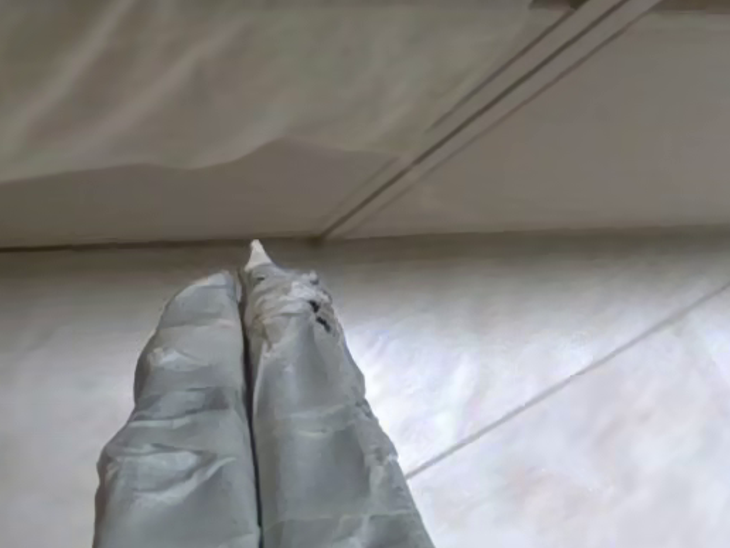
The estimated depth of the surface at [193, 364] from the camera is 10.5 centimetres.
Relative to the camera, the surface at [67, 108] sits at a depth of 37.6 centimetres.
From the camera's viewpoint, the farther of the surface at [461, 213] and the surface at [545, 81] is the surface at [461, 213].
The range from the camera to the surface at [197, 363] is 10.6 centimetres.
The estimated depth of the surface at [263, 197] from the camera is 62.9 centimetres.
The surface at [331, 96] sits 43.5 centimetres from the camera.
